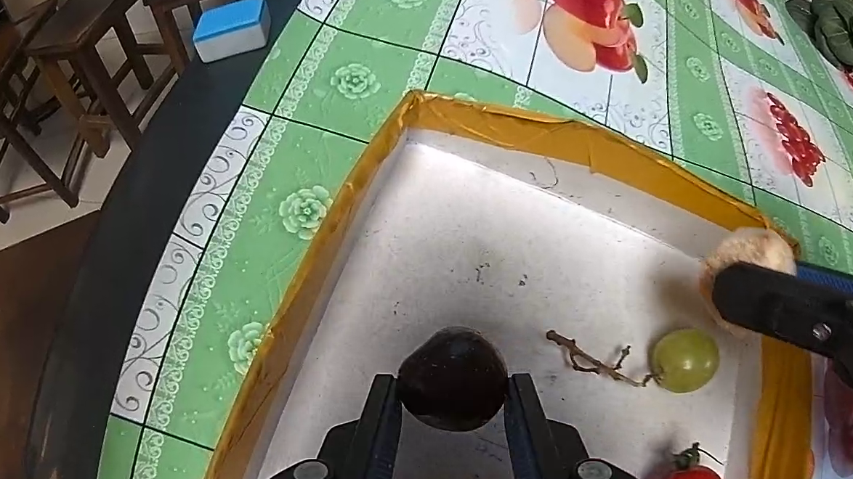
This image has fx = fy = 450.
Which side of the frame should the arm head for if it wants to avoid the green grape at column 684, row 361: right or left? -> left
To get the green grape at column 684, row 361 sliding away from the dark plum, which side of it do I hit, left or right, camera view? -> left
